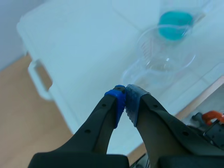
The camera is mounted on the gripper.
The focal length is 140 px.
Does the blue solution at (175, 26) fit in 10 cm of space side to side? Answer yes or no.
Yes.
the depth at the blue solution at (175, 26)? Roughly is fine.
About 30 cm.
